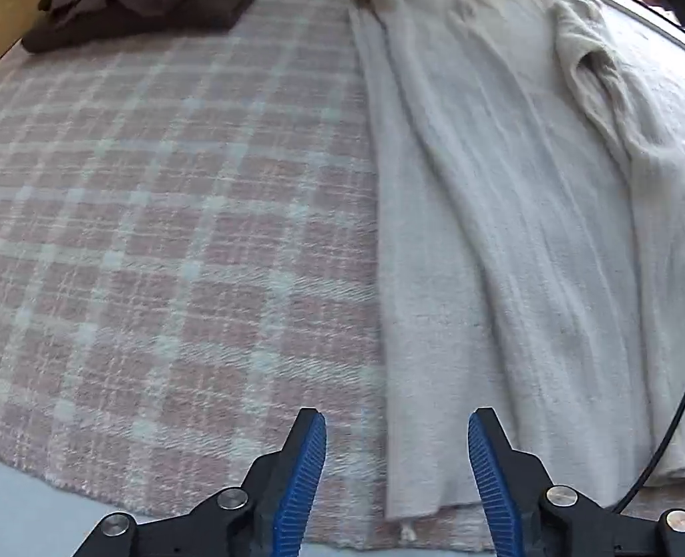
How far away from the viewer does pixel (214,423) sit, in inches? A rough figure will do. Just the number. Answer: 6
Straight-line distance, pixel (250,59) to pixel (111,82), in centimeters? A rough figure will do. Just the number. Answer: 11
